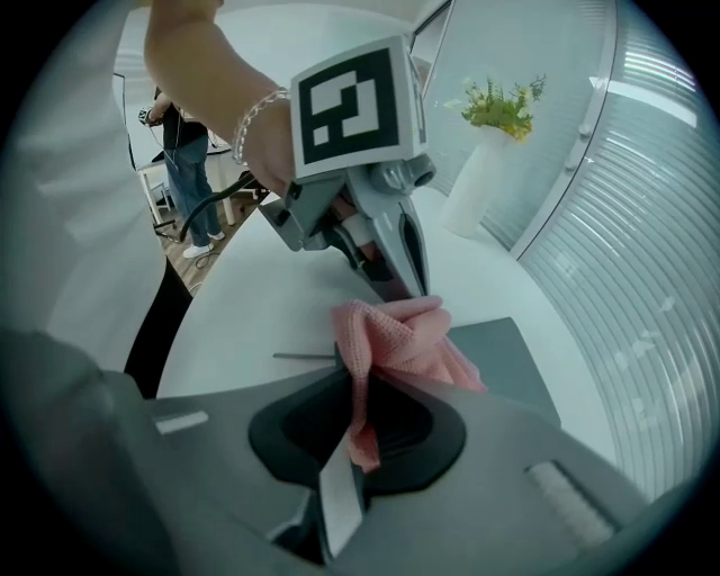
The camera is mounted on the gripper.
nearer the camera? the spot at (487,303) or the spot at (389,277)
spot at (389,277)
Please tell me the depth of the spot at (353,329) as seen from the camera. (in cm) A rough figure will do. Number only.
10
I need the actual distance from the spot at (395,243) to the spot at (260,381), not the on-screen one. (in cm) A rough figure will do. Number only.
14
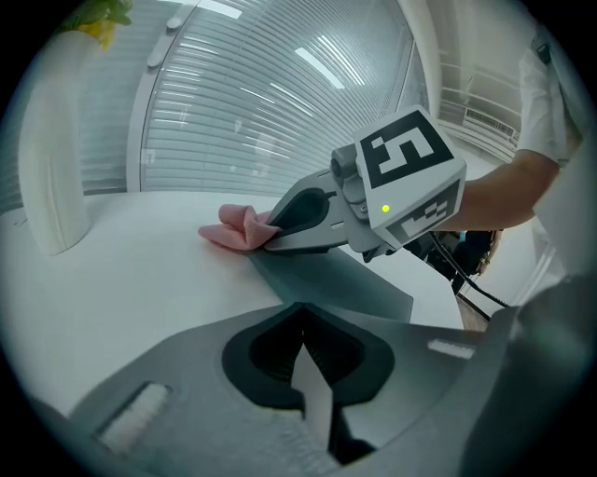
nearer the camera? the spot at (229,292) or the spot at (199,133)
spot at (229,292)
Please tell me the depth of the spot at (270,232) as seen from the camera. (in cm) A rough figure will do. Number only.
15
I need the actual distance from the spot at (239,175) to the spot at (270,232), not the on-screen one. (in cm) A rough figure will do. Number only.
32
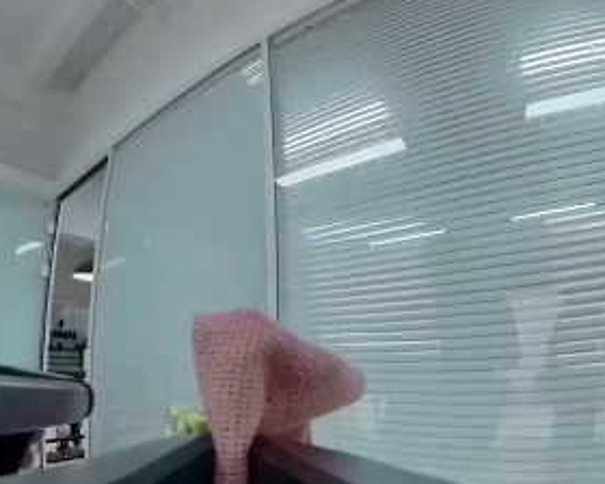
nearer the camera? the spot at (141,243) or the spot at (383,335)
spot at (383,335)
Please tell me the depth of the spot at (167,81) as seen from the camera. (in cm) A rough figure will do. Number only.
156
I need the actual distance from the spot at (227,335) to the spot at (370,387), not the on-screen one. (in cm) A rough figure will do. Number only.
70
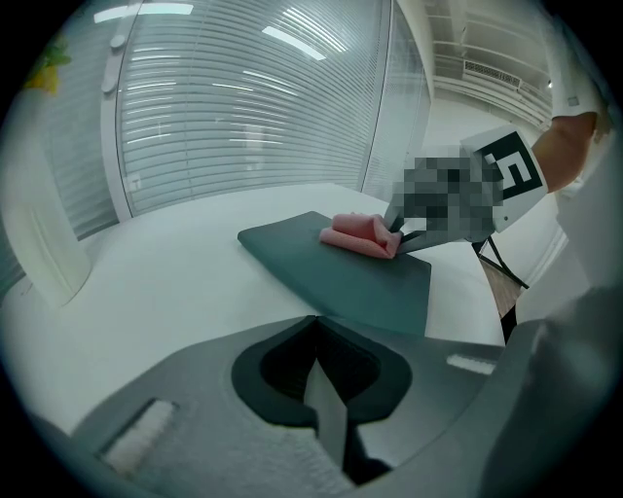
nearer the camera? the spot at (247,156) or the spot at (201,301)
spot at (201,301)
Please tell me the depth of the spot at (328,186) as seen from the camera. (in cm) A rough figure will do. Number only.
59
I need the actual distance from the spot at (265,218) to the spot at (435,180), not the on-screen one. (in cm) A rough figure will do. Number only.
26
